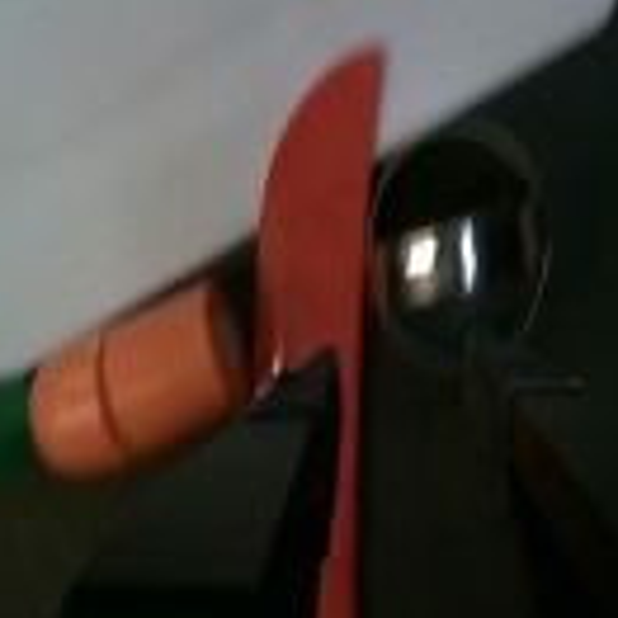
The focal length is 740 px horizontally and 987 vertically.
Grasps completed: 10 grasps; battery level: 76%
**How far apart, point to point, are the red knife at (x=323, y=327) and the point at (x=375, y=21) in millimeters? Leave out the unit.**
86

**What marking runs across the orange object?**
A dark line or groove

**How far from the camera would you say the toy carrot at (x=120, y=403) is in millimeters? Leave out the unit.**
265

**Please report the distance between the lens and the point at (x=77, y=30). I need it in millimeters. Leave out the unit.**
293

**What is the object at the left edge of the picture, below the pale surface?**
It looks like an orange toy carrot with a green end.

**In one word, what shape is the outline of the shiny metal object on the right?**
Round

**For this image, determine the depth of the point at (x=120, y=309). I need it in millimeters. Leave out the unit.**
294

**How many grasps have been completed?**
10 grasps

